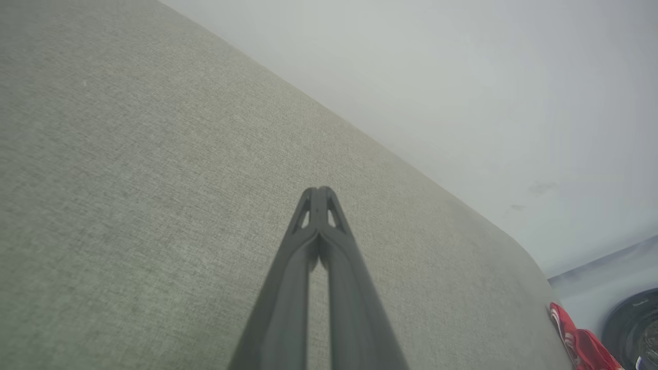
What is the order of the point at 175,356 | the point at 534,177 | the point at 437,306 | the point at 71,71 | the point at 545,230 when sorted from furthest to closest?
1. the point at 545,230
2. the point at 534,177
3. the point at 437,306
4. the point at 71,71
5. the point at 175,356

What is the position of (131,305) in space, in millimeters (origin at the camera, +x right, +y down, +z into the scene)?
(-105, 69, 130)

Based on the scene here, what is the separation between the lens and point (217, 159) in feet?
0.72

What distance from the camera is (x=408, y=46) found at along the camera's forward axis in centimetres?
54.9

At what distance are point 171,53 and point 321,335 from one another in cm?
32.5

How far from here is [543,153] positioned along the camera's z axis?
0.67 m

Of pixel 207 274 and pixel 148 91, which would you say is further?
pixel 148 91

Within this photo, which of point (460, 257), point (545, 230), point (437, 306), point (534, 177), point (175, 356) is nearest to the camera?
point (175, 356)

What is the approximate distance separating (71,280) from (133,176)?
7.2 centimetres

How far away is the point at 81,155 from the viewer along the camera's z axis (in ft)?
0.52

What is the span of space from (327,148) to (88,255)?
253 millimetres

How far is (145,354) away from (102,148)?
0.444 ft

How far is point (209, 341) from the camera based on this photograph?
141mm

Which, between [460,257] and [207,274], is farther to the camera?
[460,257]

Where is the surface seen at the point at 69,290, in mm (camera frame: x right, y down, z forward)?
(-129, 57, 119)

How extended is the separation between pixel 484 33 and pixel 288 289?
66.0cm

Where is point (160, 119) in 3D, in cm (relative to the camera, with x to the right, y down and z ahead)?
(-14.2, -4.9, 21.1)

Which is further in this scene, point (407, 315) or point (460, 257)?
point (460, 257)

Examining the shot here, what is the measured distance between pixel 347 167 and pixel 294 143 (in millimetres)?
78

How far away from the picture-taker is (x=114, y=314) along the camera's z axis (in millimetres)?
124

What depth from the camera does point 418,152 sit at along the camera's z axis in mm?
712

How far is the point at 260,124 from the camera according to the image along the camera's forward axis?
11.26 inches

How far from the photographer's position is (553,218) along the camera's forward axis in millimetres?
812
